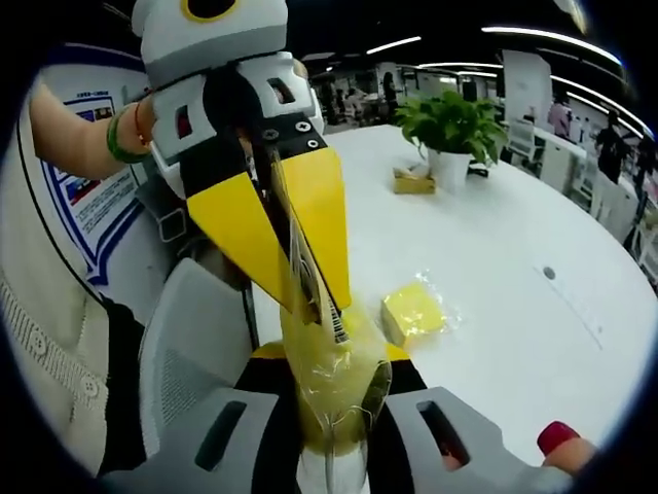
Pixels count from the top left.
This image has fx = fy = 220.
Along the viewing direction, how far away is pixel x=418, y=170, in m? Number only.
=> 0.601
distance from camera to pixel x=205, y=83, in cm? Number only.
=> 7.0
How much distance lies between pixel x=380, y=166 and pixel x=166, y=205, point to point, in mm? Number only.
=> 1767
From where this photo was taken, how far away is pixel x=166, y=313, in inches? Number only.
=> 9.1
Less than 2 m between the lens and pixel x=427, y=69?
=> No.
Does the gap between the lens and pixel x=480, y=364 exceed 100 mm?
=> Yes.
